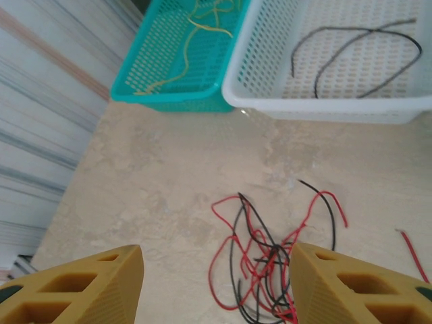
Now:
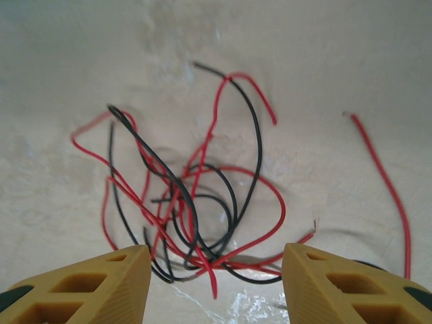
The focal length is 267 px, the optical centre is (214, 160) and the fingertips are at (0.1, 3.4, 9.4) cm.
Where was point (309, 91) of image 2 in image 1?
[372, 211]
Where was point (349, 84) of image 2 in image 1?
[400, 212]
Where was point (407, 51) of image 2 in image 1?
out of view
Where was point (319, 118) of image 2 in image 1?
[378, 229]
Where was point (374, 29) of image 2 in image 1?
[419, 181]
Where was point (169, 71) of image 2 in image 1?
[277, 179]
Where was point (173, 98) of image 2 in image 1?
[277, 196]
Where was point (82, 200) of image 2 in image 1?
[195, 250]
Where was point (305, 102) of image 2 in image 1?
[368, 217]
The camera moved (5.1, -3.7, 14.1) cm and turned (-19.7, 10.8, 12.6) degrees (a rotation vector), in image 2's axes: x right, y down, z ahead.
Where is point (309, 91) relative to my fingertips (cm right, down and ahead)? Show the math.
In image 1: (372, 211)
Lens distortion: small
Without the rotation = (372, 211) rotated by (19.7, -10.8, -12.6) degrees = (309, 90)
Parallax in y = 90 − 91 = -1 px, too small to triangulate
Depth by eye ≈ 20.7 cm
Right of the camera = (x − centre x) × depth ÷ focal length = (309 − 214) × 20.7 ÷ 267 = 7.4 cm
Down from the camera = (y − centre y) × depth ÷ focal length = (91 − 160) × 20.7 ÷ 267 = -5.3 cm
Offset = (right, down, depth) − fingertips = (7.4, -5.3, 20.7) − (0.1, 3.4, 9.4) = (7.3, -8.7, 11.3) cm
Between the fingers? no
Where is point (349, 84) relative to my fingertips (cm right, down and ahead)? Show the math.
In image 1: (400, 212)
Lens distortion: small, but there's too little parallax to triangulate reliably
Depth by eye ≈ 19.7 cm
Right of the camera = (x − centre x) × depth ÷ focal length = (349 − 214) × 19.7 ÷ 267 = 10.0 cm
Down from the camera = (y − centre y) × depth ÷ focal length = (84 − 160) × 19.7 ÷ 267 = -5.6 cm
Offset = (right, down, depth) − fingertips = (10.0, -5.6, 19.7) − (0.1, 3.4, 9.4) = (9.9, -9.0, 10.3) cm
Between the fingers? no
